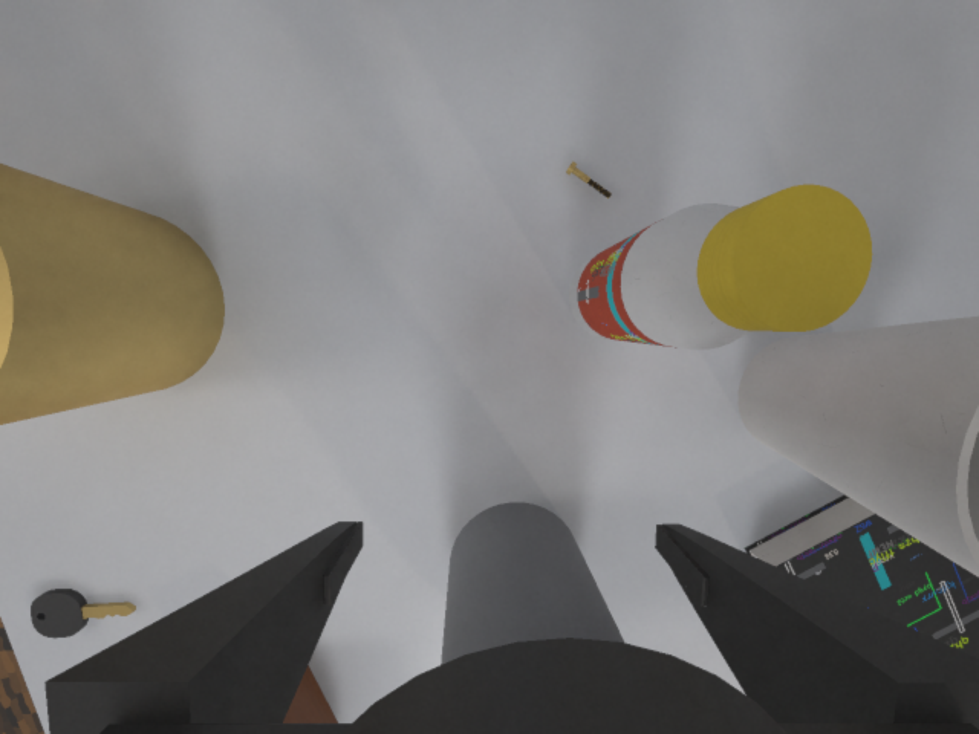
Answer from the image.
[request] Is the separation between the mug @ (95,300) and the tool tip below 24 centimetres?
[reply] Yes.
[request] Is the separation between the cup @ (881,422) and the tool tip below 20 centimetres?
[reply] Yes.
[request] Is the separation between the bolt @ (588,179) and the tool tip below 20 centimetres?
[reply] Yes.
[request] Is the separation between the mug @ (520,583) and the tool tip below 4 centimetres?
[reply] Yes.
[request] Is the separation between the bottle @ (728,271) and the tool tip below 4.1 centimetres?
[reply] No.
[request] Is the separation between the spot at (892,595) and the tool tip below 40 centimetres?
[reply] Yes.
